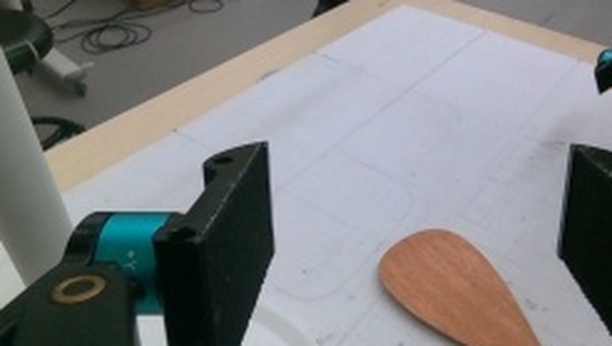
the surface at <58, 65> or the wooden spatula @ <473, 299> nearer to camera wooden spatula @ <473, 299>
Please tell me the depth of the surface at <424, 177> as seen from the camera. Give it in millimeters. 455
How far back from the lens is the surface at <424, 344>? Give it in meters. 0.334
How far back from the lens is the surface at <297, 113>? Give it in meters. 0.534
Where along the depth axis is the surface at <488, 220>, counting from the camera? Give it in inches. 16.3
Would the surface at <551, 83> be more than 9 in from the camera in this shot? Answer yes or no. yes
